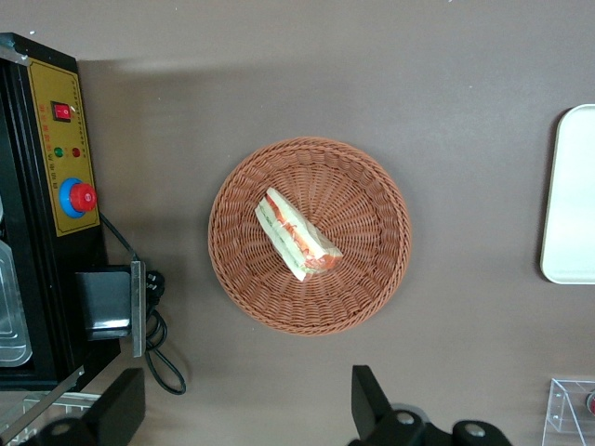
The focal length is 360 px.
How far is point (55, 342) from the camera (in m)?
0.480
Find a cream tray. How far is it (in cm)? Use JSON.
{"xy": [573, 203], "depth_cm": 53.1}
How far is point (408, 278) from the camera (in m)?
0.575
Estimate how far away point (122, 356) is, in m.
0.641
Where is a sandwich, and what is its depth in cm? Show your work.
Pixel: (297, 236)
Endpoints: (277, 252), (308, 220)
Size in pixels = √((308 - 277)² + (252 - 220)²) = 45 px
Actual size ≈ 5.9 cm
Distance from the camera = focal length · actual size / size in pixels = 360 · 5.9 / 45 = 47.2 cm
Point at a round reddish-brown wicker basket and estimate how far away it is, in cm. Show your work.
Pixel: (372, 186)
Endpoints: (208, 236), (411, 236)
Size in pixels = 411 - 208 = 203 px
Actual size ≈ 29.1 cm
Distance from the camera = focal length · actual size / size in pixels = 360 · 29.1 / 203 = 51.6 cm
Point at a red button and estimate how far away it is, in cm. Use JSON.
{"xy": [84, 197], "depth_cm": 51.8}
